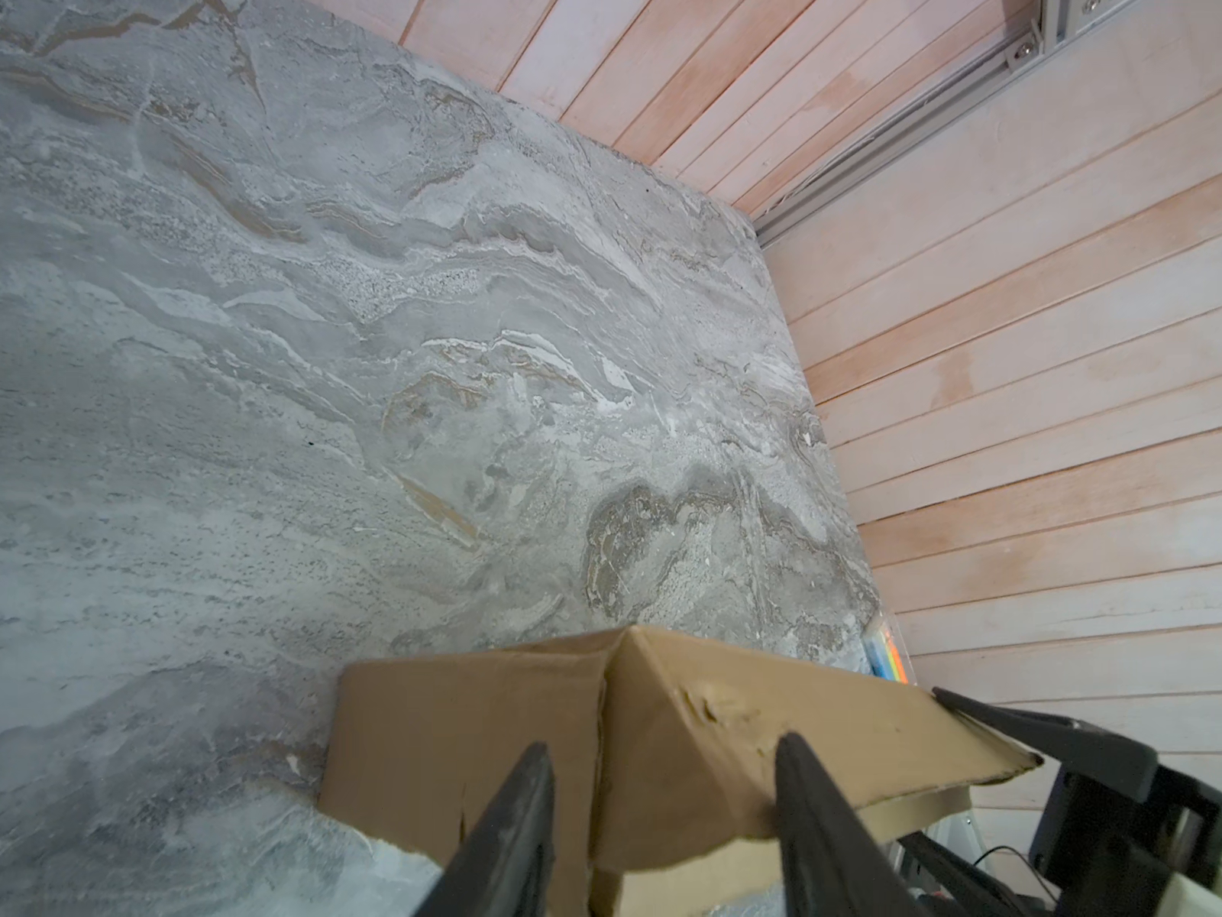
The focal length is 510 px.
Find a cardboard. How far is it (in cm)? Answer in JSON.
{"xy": [659, 711], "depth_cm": 10.1}
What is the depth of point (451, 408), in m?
0.287
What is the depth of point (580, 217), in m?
0.429
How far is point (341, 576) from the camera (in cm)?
22.4
